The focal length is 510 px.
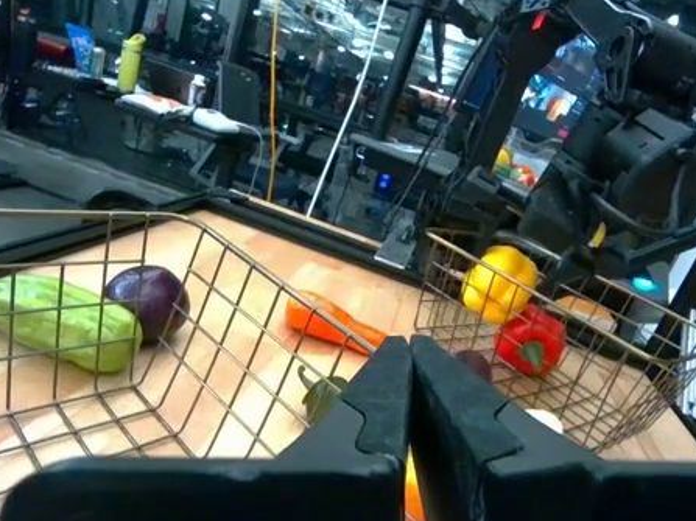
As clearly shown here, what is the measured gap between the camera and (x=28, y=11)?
1977 millimetres

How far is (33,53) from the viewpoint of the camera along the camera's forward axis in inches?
79.58

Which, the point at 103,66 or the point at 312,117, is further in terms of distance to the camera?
the point at 312,117

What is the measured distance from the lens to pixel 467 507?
63 mm

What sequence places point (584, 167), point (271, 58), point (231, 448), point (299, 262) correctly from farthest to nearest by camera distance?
point (271, 58), point (299, 262), point (584, 167), point (231, 448)

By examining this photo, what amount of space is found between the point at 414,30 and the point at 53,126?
308.0 centimetres

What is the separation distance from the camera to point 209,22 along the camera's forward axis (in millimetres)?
3331

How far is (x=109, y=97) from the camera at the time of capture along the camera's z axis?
194.5 centimetres

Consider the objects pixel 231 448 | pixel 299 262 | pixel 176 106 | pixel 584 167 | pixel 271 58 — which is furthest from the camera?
pixel 271 58

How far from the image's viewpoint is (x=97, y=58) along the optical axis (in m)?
2.11

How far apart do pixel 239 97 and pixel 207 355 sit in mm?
2443

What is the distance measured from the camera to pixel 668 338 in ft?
2.33

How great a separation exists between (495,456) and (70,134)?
395.1 centimetres

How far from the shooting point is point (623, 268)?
0.48 metres

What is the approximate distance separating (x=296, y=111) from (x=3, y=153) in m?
1.79

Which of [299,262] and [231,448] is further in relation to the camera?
[299,262]

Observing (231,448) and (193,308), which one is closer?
(231,448)

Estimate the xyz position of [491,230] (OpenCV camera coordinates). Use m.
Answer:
(0.155, -0.032, 0.541)

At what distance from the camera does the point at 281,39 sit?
334.2 centimetres

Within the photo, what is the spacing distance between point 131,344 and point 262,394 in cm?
11.0

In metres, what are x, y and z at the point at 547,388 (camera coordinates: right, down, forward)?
(0.235, 0.150, 0.583)

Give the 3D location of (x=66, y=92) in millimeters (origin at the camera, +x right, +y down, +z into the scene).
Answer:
(-1086, -647, 1969)

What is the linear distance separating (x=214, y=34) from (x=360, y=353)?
335.0 centimetres
